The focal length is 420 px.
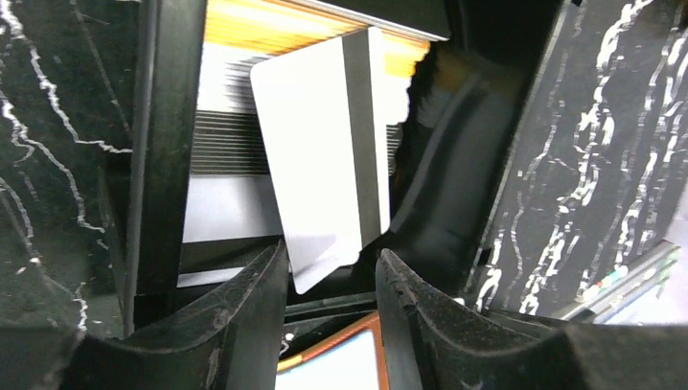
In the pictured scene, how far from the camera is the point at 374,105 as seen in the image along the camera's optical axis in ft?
0.464

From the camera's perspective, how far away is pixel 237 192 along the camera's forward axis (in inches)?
5.31

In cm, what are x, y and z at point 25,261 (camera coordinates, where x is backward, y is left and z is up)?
(-14.0, 11.1, -2.3)

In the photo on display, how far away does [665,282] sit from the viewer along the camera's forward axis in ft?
1.927

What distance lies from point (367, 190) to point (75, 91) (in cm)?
10.1

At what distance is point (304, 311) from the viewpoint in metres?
0.158

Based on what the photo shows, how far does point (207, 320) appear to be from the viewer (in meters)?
0.079

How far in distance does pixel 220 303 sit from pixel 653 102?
16.06 inches

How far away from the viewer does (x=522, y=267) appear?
344mm

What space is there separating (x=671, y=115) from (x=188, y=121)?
456 mm

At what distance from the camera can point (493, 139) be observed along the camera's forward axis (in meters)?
0.134

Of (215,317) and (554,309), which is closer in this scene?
(215,317)

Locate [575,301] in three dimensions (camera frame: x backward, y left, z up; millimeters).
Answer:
(-441, -246, -113)

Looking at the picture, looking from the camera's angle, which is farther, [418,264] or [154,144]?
[418,264]

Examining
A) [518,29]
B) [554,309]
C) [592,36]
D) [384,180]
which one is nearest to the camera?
[518,29]

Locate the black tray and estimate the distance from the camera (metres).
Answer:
[162,113], 0.077 metres

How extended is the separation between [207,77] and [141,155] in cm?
4.3

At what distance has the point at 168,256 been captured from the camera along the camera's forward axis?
0.298ft
